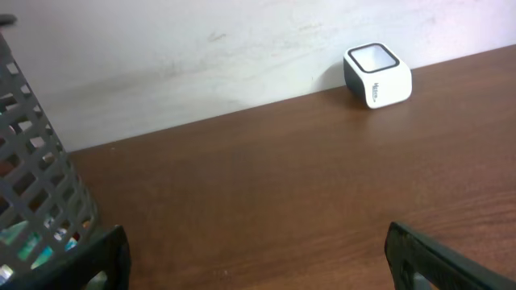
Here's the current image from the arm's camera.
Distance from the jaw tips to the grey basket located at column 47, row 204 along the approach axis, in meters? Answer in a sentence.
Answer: The approach-axis offset between the TCP and the grey basket located at column 47, row 204 is 0.142 m.
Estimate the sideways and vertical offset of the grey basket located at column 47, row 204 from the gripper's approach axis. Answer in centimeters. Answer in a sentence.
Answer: The alignment correction needed for the grey basket located at column 47, row 204 in the gripper's frame is 21.8 cm left and 10.0 cm down.
